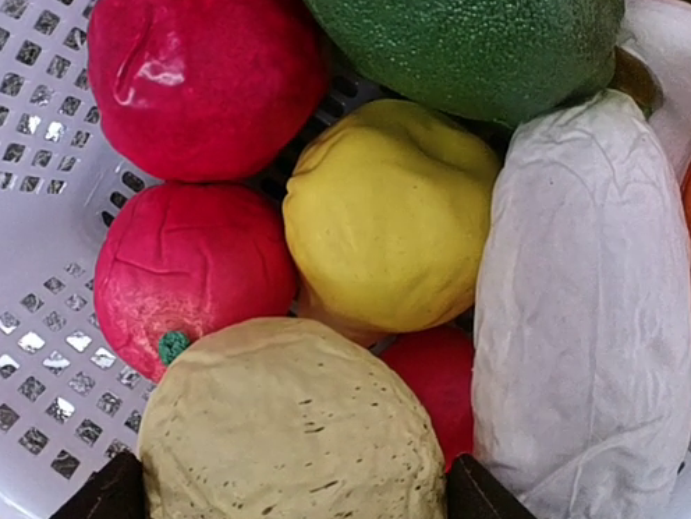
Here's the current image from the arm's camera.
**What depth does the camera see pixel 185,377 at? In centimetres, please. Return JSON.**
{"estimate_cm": 9.3}

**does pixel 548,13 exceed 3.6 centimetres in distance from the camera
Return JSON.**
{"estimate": true}

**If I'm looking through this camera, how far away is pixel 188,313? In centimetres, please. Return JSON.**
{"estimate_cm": 11.5}

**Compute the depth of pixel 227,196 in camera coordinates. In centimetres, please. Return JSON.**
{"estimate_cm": 12.8}

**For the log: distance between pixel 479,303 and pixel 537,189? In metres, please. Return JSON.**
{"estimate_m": 0.029}

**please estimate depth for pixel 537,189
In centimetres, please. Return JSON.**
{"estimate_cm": 9.6}

